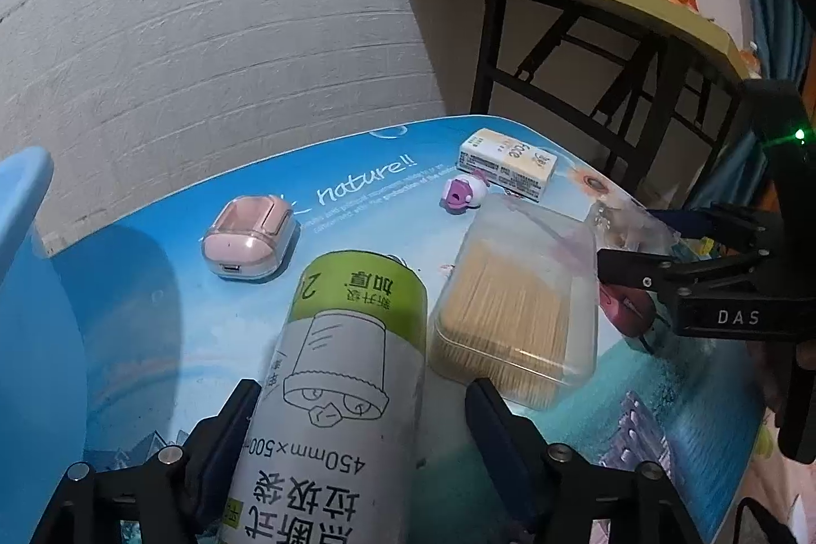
- Teleop here, how wide is the small purple-white toy so I can set the jaws? Answer in inches. Format: JSON
- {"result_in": 0.8}
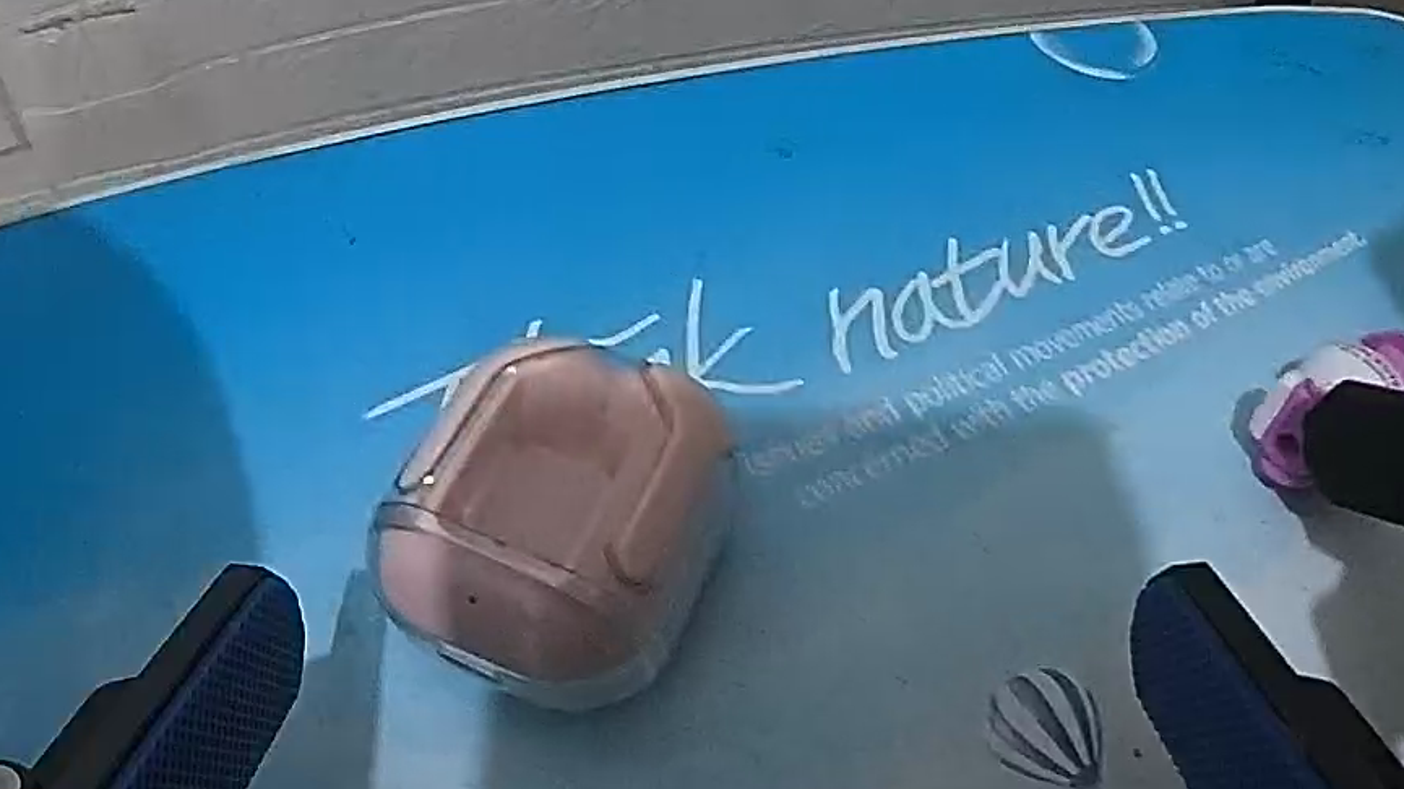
- Teleop here, how wide is the pink case so I can set the jaws? Answer in inches. Format: JSON
- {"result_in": 1.6}
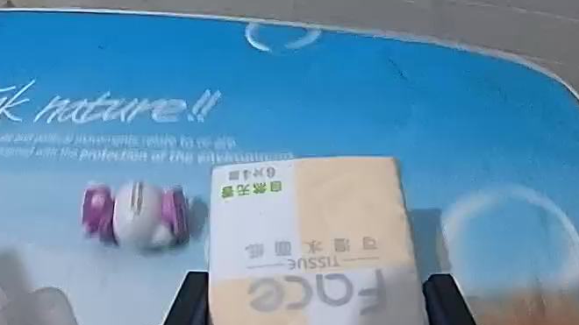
- Teleop here, how wide is the small purple-and-white toy so I can set the jaws? Answer in inches. Format: JSON
- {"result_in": 0.8}
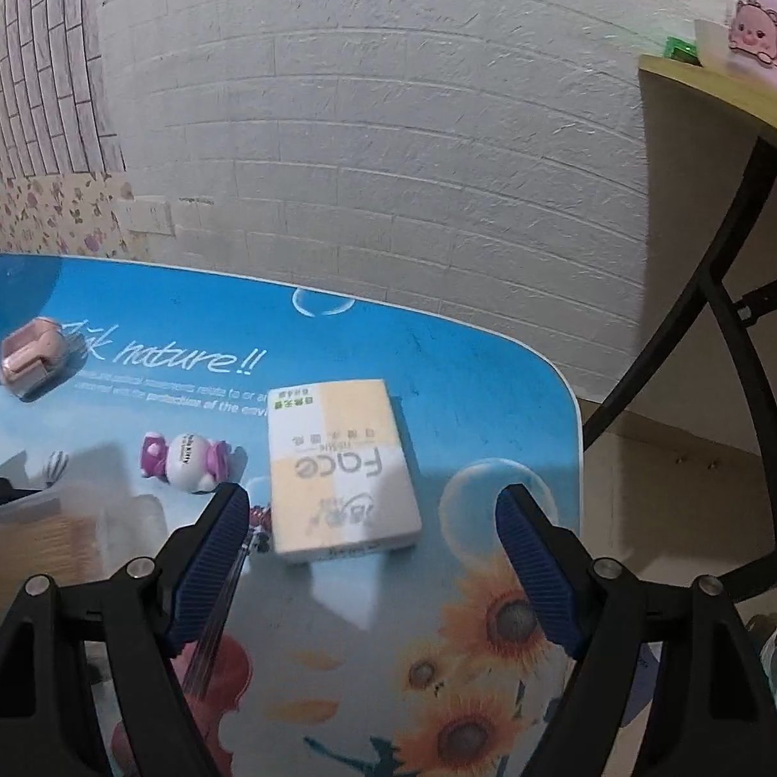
- Teleop here, how wide is the yellow-and-white tissue pack so I can set the jaws? Answer in inches. Format: JSON
- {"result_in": 1.8}
